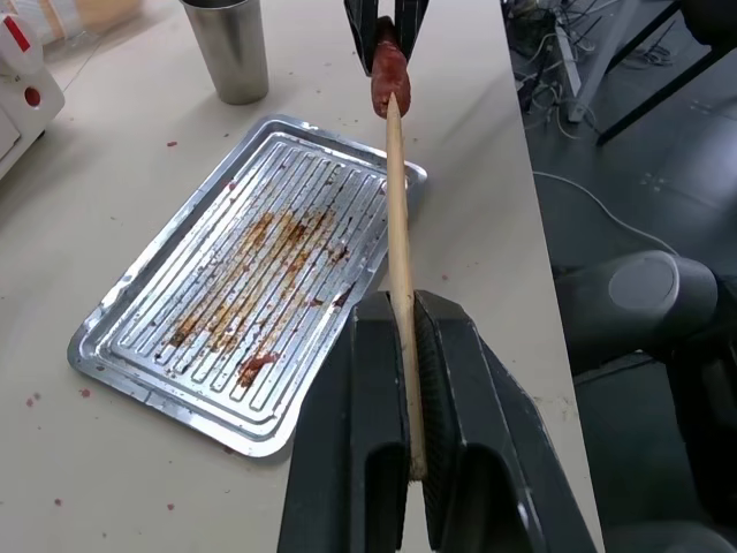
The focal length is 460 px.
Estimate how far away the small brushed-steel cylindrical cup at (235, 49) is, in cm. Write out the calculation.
True size ≈ 4.7 cm
Endpoints: (202, 53), (264, 46)
Size in the image = √((264 - 202)² + (53 - 46)²) = 62 px
Depth = focal length × true size / size in the image = 460 × 4.7 / 62 = 34.9 cm
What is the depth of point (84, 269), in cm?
28.2
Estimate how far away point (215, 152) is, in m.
0.343
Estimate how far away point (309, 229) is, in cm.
29.1
